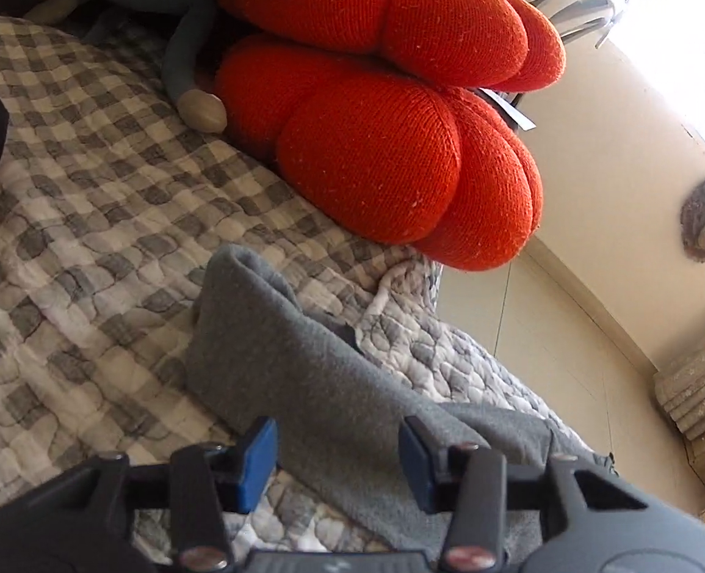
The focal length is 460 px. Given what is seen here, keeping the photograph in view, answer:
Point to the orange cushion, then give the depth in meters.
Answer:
(392,132), 0.306 meters

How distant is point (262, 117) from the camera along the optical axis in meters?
0.33

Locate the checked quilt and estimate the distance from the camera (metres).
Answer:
[56,279], 0.181 metres

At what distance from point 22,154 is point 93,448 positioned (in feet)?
0.60

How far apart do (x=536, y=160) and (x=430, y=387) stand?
1953 mm

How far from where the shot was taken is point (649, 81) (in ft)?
5.21

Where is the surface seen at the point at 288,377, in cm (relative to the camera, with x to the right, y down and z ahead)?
(-2.4, 3.4, 16.9)

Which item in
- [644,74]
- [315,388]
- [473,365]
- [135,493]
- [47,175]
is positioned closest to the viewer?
[135,493]

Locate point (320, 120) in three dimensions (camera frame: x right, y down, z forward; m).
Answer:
(-0.022, -0.119, 0.312)

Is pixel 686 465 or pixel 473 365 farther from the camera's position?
pixel 686 465

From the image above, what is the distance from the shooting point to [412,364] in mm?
266

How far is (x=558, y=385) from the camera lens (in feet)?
4.45

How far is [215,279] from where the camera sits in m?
0.17

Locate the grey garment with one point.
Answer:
[306,377]

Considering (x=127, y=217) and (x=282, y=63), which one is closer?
(x=127, y=217)

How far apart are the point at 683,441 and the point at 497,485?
8.489ft

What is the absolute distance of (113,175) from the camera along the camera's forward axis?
10.08 inches

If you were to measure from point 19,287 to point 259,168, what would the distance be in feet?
0.66

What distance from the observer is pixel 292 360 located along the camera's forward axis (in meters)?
0.17

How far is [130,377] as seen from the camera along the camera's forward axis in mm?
175
